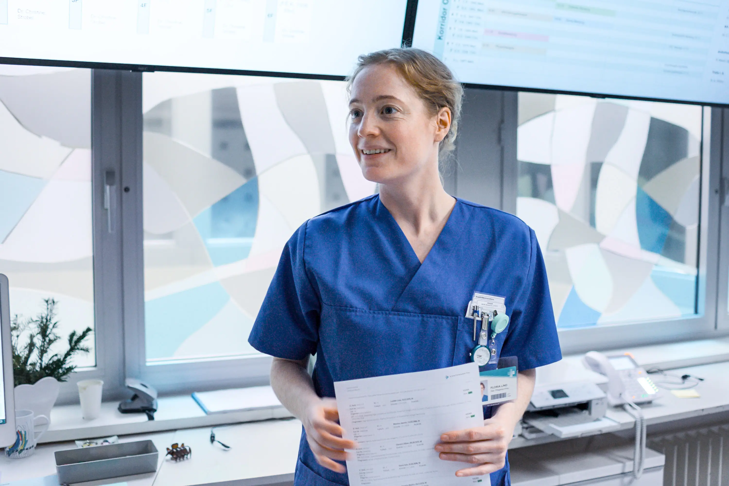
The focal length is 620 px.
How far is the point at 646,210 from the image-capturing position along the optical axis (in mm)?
2695

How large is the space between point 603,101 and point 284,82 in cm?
136

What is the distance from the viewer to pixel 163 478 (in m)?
1.51

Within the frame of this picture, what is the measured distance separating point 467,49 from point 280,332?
1219 millimetres

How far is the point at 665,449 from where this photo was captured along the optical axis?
2.48 meters

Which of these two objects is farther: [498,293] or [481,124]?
[481,124]

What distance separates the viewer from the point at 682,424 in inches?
101

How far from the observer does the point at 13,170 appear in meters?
1.80

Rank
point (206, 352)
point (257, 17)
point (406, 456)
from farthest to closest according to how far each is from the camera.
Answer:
1. point (206, 352)
2. point (257, 17)
3. point (406, 456)

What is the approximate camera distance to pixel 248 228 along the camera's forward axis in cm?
206

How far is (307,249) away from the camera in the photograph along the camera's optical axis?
1.15 m

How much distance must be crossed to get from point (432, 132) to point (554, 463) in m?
1.21

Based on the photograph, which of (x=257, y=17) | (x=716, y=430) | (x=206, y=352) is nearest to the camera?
(x=257, y=17)

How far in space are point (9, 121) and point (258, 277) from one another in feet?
2.86

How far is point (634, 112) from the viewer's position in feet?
8.62

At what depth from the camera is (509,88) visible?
2.08 meters

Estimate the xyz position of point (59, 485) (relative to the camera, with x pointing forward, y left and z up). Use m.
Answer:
(1.44, 0.71, -0.57)

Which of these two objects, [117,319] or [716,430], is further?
[716,430]

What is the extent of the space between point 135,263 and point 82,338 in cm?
28

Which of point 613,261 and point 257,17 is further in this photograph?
point 613,261

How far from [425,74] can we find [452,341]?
495 mm

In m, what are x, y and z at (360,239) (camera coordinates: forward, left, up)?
(1.18, 0.01, 0.01)

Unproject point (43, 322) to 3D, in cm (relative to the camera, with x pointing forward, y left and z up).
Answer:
(178, 93, -23)
